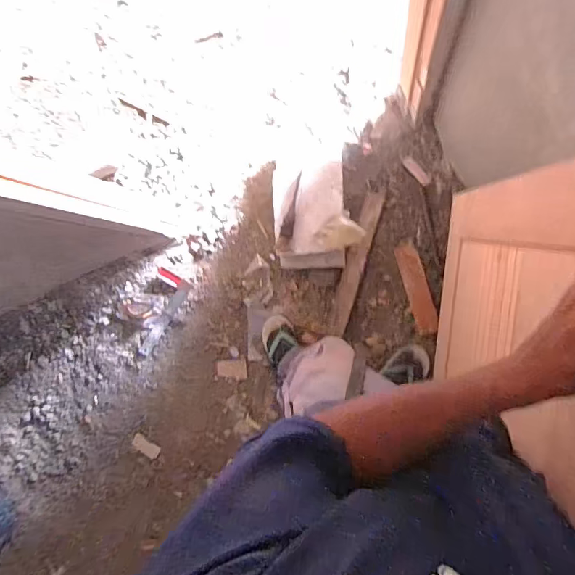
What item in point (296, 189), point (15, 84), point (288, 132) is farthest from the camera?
point (15, 84)

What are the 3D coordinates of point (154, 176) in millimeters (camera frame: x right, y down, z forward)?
(-455, -380, 1466)

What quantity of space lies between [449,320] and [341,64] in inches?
34.63

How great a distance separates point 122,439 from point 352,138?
4.250ft

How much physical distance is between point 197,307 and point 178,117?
2.143ft

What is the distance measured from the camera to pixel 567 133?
24.02 inches

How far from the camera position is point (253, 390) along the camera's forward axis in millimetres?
1475

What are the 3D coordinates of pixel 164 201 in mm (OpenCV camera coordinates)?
(-412, -287, 1438)

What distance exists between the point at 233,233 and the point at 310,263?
0.296m

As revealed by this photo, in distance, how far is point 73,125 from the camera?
1523 mm

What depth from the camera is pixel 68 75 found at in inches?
60.14

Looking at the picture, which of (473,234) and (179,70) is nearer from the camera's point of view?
(473,234)

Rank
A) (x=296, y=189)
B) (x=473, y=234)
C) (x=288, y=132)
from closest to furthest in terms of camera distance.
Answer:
(x=473, y=234) → (x=296, y=189) → (x=288, y=132)

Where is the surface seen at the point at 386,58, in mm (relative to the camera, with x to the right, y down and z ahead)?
(311, -719, 1343)

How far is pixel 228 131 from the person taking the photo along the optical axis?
145.0cm

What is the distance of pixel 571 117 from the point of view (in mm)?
589

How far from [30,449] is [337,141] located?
1514mm

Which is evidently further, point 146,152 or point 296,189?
point 146,152

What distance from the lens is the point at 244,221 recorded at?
145.0 cm

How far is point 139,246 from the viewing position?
1420 millimetres

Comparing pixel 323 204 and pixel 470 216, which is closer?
pixel 470 216

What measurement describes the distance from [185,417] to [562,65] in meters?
1.408

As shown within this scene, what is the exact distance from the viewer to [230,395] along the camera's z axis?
149.9cm
